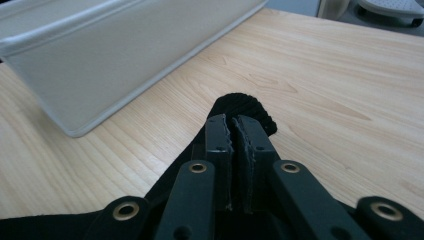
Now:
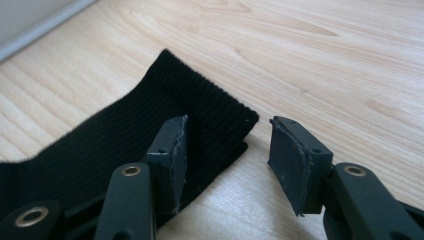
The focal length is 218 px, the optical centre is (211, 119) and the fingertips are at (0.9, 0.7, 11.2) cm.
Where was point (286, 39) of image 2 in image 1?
[329, 120]
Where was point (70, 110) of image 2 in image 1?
[161, 166]
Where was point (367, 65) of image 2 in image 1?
[399, 149]
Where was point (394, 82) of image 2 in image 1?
[423, 167]
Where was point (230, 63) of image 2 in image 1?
[285, 138]
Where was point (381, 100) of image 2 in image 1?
[413, 182]
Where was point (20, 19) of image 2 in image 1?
[122, 89]
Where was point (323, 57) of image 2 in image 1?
[361, 139]
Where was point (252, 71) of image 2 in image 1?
[303, 146]
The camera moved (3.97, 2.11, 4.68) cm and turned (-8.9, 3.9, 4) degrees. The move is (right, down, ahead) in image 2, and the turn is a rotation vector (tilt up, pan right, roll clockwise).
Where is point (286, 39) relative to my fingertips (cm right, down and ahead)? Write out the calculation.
Same point in image 1: (329, 120)
Lens distortion: small
Corrected for the turn = (329, 120) rotated by (8.9, -3.9, -4) degrees = (311, 79)
Disparity in y = 79 - 39 = 40 px
Pixels from centre = 79 - 119 = -40 px
Depth = (focal length * move down - pixels from centre * move ahead) / disparity = (218 * 2.11 - (-40) * 4.68) / 40 = (459.98 - (-187.2)) / 40 = 647.18 / 40 = 16.2 cm
Right of the camera = (x - centre x) * depth / focal length = (286 - 211) * 16.2 / 218 = 5.6 cm
Down from the camera = (y - centre y) * depth / focal length = (39 - 119) * 16.2 / 218 = -5.9 cm
From the fingertips = (right, down, depth) - fingertips = (5.6, -5.9, 16.2) - (0.9, 0.7, 11.2) = (4.7, -6.6, 5.0) cm
Between the fingers? no
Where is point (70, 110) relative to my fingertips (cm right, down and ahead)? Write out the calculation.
Same point in image 1: (161, 166)
Lens distortion: small
Corrected for the turn = (161, 166) rotated by (8.9, -3.9, -4) degrees = (149, 136)
Disparity in x = 149 - 70 = 79 px
Pixels from centre = 149 - 211 = -62 px
Depth = (focal length * move right - pixels from centre * move ahead) / disparity = (218 * 3.97 - (-62) * 4.68) / 79 = (865.46 - (-290.16)) / 79 = 1155.62 / 79 = 14.6 cm
Right of the camera = (x - centre x) * depth / focal length = (70 - 211) * 14.6 / 218 = -9.4 cm
Down from the camera = (y - centre y) * depth / focal length = (110 - 119) * 14.6 / 218 = -0.6 cm
From the fingertips = (right, down, depth) - fingertips = (-9.4, -0.6, 14.6) - (0.9, 0.7, 11.2) = (-10.3, -1.3, 3.4) cm
Between the fingers? no
